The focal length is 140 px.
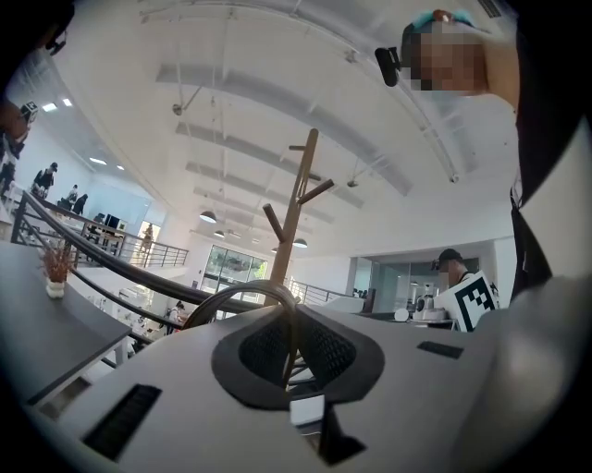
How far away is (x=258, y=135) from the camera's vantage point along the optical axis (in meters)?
2.624

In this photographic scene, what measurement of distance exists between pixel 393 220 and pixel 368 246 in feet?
3.293

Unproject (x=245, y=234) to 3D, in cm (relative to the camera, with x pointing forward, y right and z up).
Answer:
(720.0, -260.2, 14.2)

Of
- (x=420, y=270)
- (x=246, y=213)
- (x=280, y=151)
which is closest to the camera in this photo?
(x=280, y=151)

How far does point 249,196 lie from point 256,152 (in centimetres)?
211.8

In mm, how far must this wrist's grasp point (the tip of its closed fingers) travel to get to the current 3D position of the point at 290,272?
7373

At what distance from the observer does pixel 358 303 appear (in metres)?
3.212

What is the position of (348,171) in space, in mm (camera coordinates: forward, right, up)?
(3022, 1275, 1561)

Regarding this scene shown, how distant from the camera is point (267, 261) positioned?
24.084 ft

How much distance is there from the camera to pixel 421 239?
2.454 meters

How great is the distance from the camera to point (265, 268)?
287.37 inches

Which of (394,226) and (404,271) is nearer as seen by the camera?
(394,226)

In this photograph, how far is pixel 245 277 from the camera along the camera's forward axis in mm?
7067

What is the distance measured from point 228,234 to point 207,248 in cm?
130.5

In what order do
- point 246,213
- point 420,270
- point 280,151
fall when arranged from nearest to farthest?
point 280,151 → point 420,270 → point 246,213

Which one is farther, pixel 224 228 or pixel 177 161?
pixel 224 228

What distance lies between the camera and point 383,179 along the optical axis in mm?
2786

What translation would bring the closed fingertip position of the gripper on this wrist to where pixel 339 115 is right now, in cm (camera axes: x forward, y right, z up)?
(169.7, 72.2, 206.1)

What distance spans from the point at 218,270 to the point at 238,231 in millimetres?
2326

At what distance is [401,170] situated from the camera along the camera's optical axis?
2.407 m

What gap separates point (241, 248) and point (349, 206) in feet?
18.880

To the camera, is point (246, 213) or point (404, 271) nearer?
point (404, 271)

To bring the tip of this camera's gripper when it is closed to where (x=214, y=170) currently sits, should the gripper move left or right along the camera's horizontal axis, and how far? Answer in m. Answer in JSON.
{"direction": "left", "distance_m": 2.619}

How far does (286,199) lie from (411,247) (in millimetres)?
4010

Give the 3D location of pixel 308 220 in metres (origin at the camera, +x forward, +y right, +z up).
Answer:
(5.615, 0.566, 0.673)

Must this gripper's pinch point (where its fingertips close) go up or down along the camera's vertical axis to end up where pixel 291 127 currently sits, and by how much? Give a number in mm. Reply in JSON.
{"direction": "up", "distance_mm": 2174}

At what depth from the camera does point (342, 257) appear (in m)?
4.717
